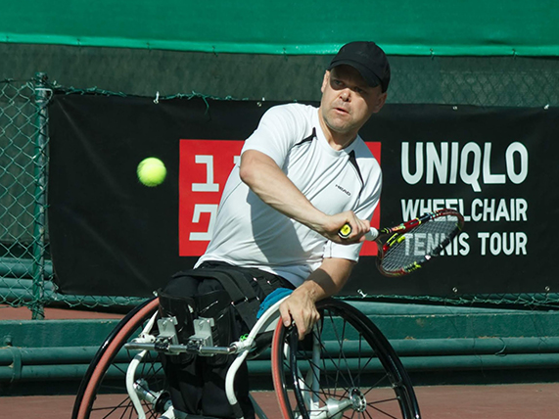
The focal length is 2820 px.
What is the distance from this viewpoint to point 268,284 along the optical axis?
10.1 metres

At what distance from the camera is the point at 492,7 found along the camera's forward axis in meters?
19.8

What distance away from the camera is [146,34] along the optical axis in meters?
20.3

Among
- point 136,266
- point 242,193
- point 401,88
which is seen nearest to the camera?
point 242,193

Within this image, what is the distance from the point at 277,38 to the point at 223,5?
0.45 meters

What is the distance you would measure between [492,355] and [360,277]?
3.14 ft

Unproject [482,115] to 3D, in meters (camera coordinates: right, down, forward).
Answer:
(1.24, -0.58, 17.32)

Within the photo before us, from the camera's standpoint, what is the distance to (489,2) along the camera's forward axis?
19845mm

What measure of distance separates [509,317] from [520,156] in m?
1.01

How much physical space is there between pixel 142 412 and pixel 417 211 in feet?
23.8

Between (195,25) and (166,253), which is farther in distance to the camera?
(195,25)

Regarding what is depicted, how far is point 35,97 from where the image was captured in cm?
1605

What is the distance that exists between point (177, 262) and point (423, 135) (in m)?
1.83

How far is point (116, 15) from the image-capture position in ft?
66.5

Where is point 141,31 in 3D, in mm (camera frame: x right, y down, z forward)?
(-991, -1275, 20257)

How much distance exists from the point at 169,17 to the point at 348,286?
3732 millimetres

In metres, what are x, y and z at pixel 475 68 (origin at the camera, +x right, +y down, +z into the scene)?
(1.38, -1.00, 19.92)

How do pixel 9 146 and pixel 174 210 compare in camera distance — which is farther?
pixel 9 146

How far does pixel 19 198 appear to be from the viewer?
2023 cm

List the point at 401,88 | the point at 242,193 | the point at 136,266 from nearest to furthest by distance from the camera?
the point at 242,193 → the point at 136,266 → the point at 401,88

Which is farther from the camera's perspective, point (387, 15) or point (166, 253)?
point (387, 15)

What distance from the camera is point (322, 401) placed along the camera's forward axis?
10.3 metres

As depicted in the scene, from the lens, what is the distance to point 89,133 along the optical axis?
16.2 m
